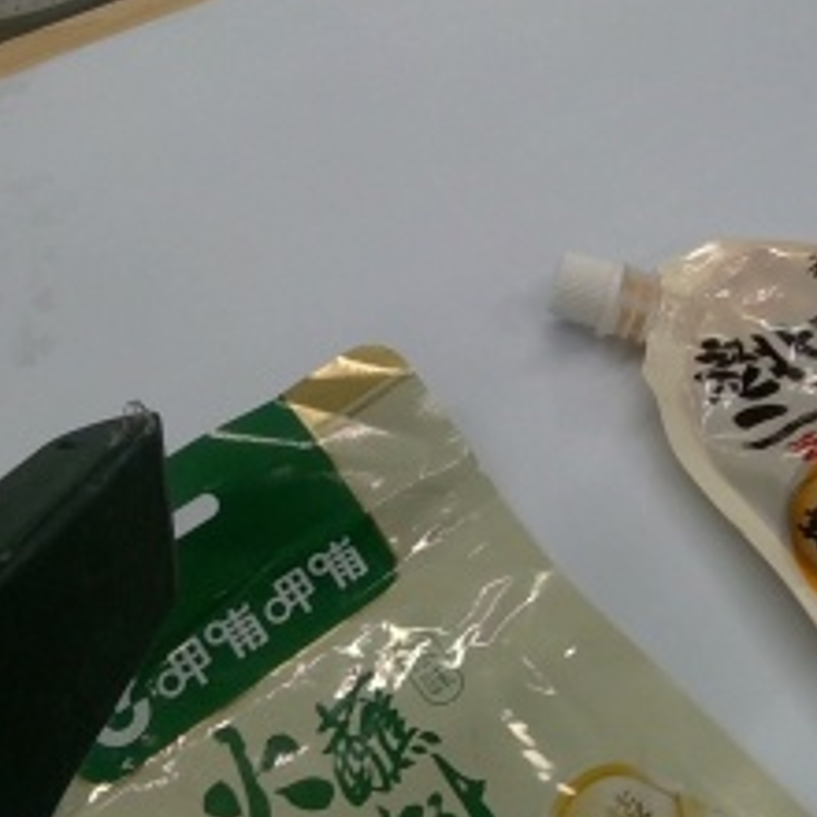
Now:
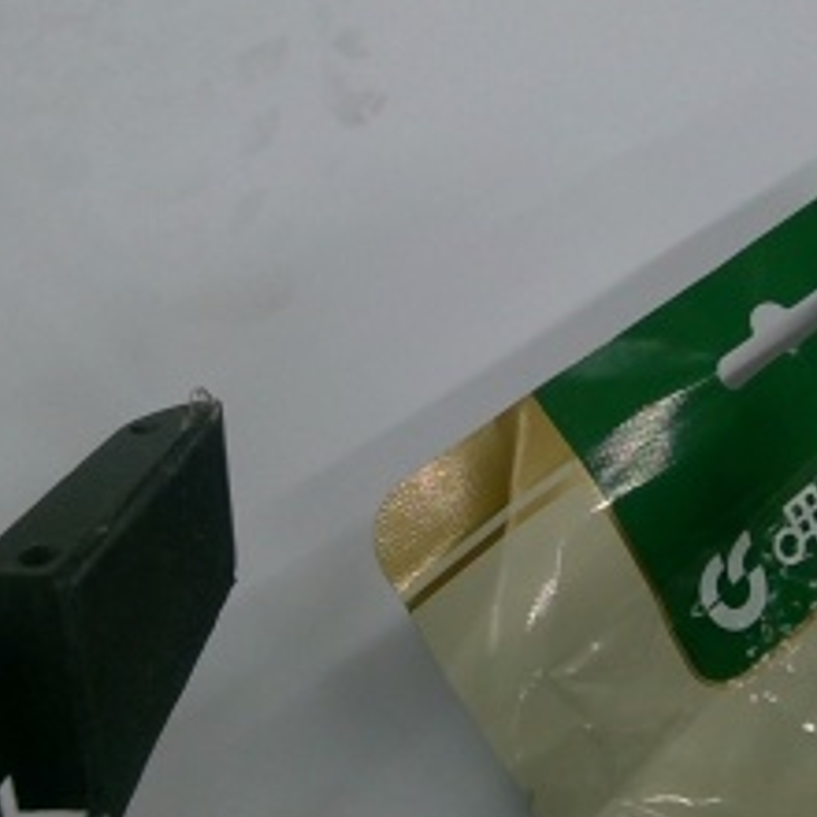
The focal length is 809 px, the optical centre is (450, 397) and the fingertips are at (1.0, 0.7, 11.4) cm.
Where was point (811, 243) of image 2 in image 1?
[213, 456]
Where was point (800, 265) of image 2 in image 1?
[201, 473]
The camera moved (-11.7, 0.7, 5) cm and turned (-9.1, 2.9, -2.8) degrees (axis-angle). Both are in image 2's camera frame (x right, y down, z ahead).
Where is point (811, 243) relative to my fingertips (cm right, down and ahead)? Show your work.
Match in image 1: (213, 456)
Lens distortion: small
Without the rotation = (213, 456) rotated by (9.1, -2.9, 2.8) degrees = (168, 314)
Disparity in x = 168 - 811 = -643 px
Pixels from centre = 168 - 450 = -282 px
Depth = (focal length × move right - pixels from centre × move ahead) / disparity = (809 × (-11.7) - (-282) × 5) / (-643) = (-9465.3 - (-1410)) / (-643) = -8055.3 / (-643) = 12.5 cm
Right of the camera = (x - centre x) × depth / focal length = (811 - 450) × 12.5 / 809 = 5.6 cm
Down from the camera = (y - centre y) × depth / focal length = (243 - 397) × 12.5 / 809 = -2.4 cm
From the fingertips = (right, down, depth) - fingertips = (5.6, -2.4, 12.5) - (1.0, 0.7, 11.4) = (4.6, -3.1, 1.1) cm
Between the fingers? no
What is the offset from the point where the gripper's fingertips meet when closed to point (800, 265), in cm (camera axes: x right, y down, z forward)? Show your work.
Match in image 1: (201, 473)
Lens distortion: small
Without the rotation = (201, 473) rotated by (9.1, -2.9, 2.8) degrees = (155, 331)
Disparity in x = 155 - 800 = -645 px
Pixels from centre = 155 - 450 = -295 px
Depth = (focal length × move right - pixels from centre × move ahead) / disparity = (809 × (-11.7) - (-295) × 5) / (-645) = (-9465.3 - (-1475)) / (-645) = -7990.3 / (-645) = 12.4 cm
Right of the camera = (x - centre x) × depth / focal length = (800 - 450) × 12.4 / 809 = 5.4 cm
Down from the camera = (y - centre y) × depth / focal length = (265 - 397) × 12.4 / 809 = -2.0 cm
From the fingertips = (right, down, depth) - fingertips = (5.4, -2.0, 12.4) - (1.0, 0.7, 11.4) = (4.4, -2.7, 1.0) cm
Between the fingers? no
